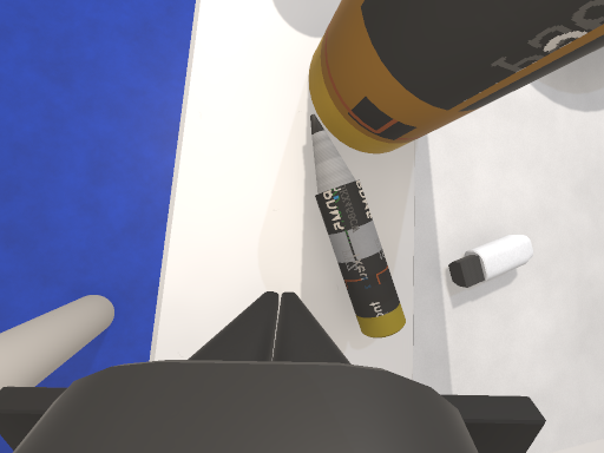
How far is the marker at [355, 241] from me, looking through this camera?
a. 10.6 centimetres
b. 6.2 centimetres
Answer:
a.
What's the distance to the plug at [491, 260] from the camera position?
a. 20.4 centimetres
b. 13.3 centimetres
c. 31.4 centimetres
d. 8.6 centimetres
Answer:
b.
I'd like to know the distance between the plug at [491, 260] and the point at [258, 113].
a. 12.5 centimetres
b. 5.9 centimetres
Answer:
a.
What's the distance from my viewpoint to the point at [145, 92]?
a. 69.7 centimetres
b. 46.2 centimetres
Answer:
a.
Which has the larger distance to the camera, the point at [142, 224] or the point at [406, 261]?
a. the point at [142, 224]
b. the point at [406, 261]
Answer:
a.
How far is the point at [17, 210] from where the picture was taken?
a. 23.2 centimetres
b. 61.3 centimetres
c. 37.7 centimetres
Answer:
b.
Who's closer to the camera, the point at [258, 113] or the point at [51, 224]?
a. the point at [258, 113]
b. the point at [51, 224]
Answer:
a.
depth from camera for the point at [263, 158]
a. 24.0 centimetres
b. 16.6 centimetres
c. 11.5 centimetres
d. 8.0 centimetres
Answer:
c.
